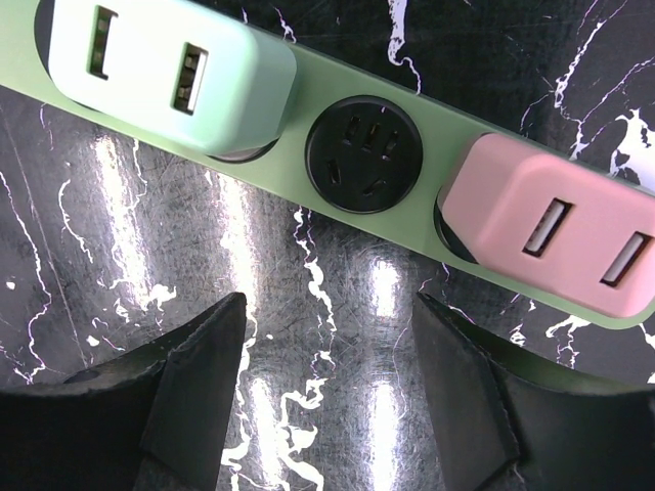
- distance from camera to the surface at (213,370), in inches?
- About 4.3in.
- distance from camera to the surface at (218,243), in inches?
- About 7.0in.
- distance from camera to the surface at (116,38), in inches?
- About 2.9in.
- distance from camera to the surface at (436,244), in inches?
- About 5.3in.
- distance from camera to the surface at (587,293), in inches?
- About 3.3in.
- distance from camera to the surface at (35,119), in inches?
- About 6.5in.
